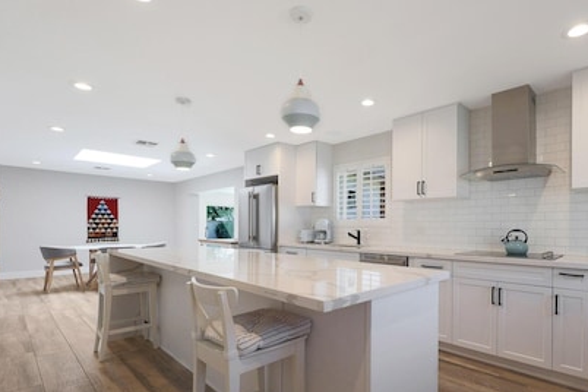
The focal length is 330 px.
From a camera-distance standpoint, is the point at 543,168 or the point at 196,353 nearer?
the point at 196,353

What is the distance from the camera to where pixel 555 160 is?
2657 millimetres

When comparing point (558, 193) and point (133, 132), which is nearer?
point (558, 193)

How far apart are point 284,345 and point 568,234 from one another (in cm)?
268

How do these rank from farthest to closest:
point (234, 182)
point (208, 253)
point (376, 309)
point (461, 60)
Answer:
point (234, 182) > point (208, 253) > point (461, 60) > point (376, 309)

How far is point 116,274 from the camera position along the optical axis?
3221 mm

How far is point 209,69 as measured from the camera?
293 cm

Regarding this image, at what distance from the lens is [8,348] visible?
3.28 meters

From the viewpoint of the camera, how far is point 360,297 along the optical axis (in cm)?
114

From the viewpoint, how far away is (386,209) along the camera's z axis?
164 inches

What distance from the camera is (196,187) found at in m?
8.93

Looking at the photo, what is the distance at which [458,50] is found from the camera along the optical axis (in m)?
2.31

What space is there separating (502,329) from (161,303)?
2.96 m

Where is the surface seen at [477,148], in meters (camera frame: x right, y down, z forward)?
(1.94, -0.49, 3.24)

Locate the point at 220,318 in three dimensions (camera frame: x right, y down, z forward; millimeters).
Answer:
(-288, 513, 1374)

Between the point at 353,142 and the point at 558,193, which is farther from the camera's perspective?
the point at 353,142

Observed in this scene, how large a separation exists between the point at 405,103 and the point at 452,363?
2485 mm

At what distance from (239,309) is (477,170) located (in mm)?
2329

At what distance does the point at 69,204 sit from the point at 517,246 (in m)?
9.32

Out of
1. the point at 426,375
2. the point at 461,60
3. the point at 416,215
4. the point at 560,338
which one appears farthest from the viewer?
the point at 416,215

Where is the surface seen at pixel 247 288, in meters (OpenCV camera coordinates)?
(-0.18, 0.40, 1.39)

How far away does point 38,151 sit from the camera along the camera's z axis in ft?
21.1

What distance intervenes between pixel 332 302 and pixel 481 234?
273 centimetres
